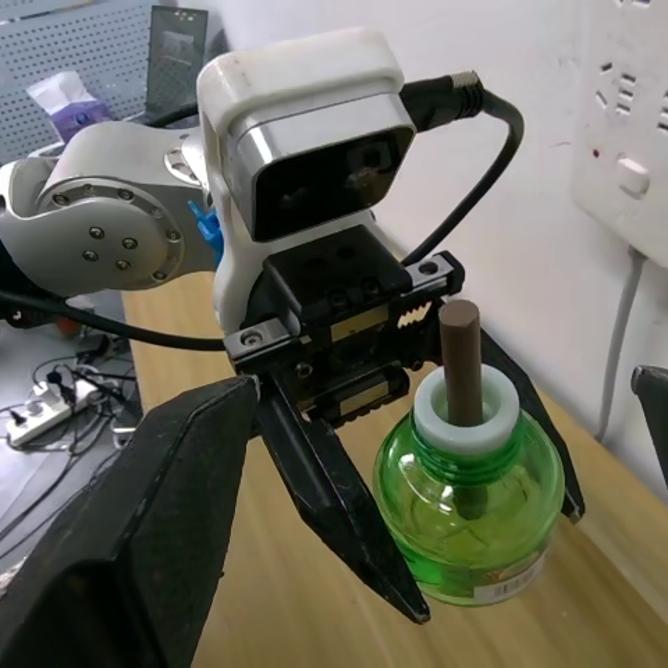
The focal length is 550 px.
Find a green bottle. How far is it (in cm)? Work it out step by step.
Position in the image: (469, 523)
Edges: (419, 388), (523, 585)
Span in the image = √((523 - 419)² + (585 - 388)²) = 223 px
Physical span ≈ 6.2 cm
Depth = focal length · physical span / span in the image = 550 · 6.2 / 223 = 15.3 cm
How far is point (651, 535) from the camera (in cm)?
33.5
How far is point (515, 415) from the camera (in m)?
0.13
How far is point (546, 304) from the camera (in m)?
0.41
